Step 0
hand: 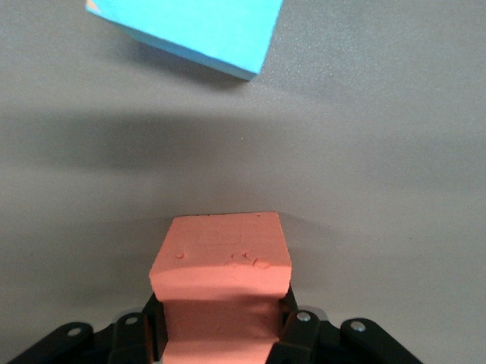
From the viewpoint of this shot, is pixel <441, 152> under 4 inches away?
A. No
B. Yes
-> A
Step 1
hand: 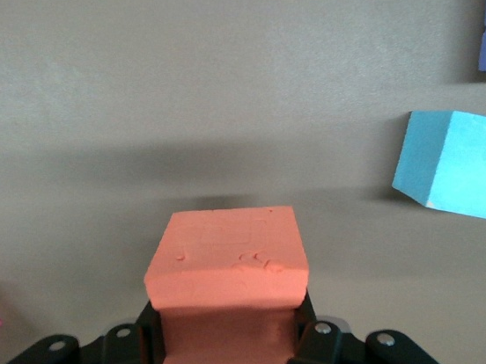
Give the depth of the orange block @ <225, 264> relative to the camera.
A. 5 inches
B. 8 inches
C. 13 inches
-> A
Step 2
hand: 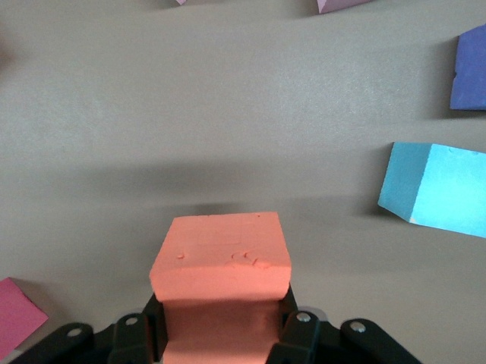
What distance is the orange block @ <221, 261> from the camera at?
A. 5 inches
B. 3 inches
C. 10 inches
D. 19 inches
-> A
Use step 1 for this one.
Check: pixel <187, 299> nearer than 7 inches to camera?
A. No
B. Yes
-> B
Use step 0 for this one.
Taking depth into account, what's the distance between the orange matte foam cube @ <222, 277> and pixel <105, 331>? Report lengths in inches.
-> 2 inches
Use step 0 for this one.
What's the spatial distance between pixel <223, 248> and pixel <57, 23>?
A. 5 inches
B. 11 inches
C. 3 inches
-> A
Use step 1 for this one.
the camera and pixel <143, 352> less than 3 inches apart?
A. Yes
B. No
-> B
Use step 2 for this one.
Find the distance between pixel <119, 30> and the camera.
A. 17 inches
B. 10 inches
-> B
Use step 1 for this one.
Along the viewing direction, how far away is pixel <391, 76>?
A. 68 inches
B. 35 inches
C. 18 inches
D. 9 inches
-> D
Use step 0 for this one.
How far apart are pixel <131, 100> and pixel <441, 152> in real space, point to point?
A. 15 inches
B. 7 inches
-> B
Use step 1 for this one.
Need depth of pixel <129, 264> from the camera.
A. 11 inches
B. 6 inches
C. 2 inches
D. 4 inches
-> A
